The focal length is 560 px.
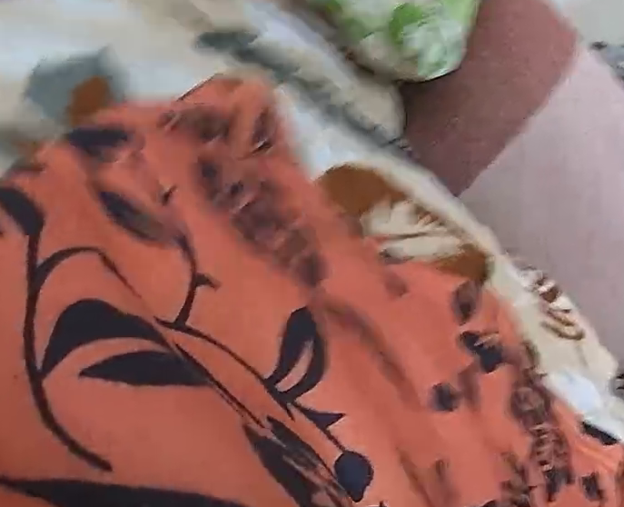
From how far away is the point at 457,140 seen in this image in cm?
48.8

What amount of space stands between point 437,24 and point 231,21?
153mm

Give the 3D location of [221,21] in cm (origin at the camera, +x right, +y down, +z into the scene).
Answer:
(-5.4, -14.5, 32.0)

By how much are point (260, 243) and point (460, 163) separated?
375mm

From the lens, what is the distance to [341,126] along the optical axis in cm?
34.4

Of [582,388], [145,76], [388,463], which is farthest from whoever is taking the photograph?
[582,388]

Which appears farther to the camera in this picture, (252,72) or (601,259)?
(601,259)

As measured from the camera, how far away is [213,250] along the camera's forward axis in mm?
138

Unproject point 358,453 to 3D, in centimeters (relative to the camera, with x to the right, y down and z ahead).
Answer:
(1.2, 4.9, 13.0)

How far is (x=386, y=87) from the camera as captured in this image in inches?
17.28

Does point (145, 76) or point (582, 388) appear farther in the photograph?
point (582, 388)

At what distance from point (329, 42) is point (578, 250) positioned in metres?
0.302

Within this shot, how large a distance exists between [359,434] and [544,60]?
0.467m

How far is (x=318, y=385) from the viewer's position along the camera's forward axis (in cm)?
13.4

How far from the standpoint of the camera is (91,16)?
0.774 feet

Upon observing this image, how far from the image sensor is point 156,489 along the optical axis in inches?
2.13

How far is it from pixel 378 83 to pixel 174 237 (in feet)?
1.107

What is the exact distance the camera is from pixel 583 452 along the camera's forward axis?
9.87 inches

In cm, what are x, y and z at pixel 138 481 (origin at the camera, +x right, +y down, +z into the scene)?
(-1.9, 2.4, 5.4)

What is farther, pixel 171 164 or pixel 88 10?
pixel 88 10

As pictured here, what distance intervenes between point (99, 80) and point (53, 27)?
0.040 metres

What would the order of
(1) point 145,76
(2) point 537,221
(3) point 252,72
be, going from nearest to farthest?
(1) point 145,76, (3) point 252,72, (2) point 537,221

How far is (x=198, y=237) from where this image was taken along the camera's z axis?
13.6 cm
